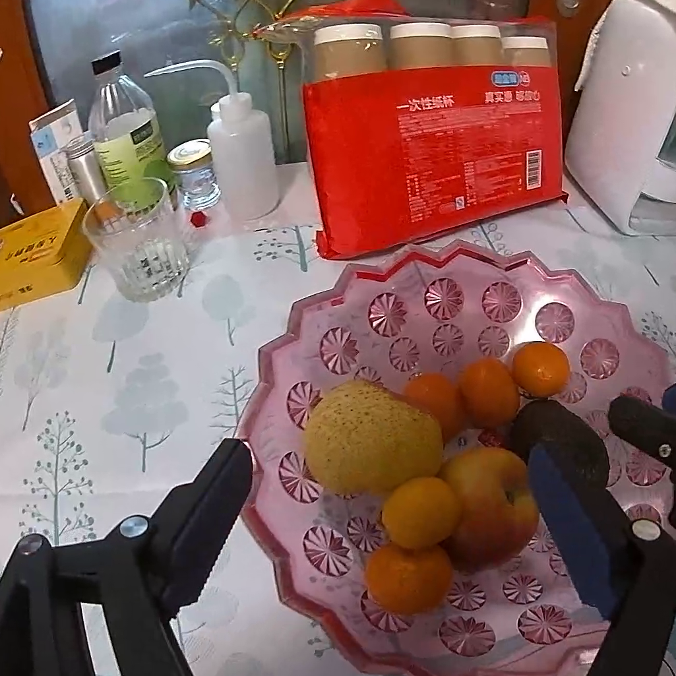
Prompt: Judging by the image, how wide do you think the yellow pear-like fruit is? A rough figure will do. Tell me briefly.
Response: Probably around 7cm.

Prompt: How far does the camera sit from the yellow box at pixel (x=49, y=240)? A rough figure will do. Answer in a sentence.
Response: The depth is 31cm.

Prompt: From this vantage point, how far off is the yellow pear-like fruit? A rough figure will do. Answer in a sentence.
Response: I'd estimate 18cm.

